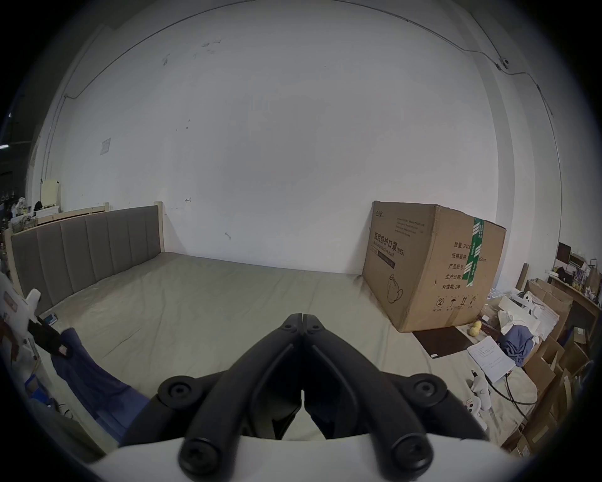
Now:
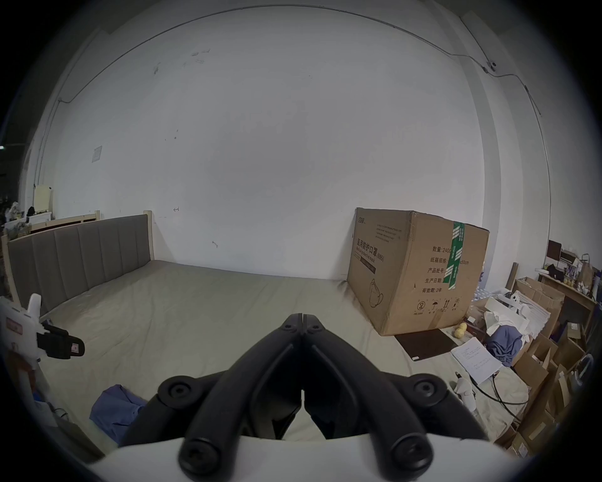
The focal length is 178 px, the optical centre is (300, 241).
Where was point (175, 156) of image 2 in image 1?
[187, 146]
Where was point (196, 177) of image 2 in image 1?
[209, 167]
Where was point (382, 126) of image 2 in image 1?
[399, 119]
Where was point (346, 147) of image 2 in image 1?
[364, 139]
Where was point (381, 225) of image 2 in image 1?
[401, 218]
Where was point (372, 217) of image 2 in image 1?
[392, 210]
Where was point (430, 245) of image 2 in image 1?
[452, 240]
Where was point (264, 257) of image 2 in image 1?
[279, 250]
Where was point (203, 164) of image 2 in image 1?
[216, 154]
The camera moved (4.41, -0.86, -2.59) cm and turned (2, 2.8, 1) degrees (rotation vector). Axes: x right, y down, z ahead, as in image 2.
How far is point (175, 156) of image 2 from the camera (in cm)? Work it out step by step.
Match in image 1: (187, 146)
Lens distortion: too large to triangulate
Depth ≈ 100.3 cm
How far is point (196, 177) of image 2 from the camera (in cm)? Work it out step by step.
Match in image 1: (209, 167)
Lens distortion: too large to triangulate
Depth ≈ 104.5 cm
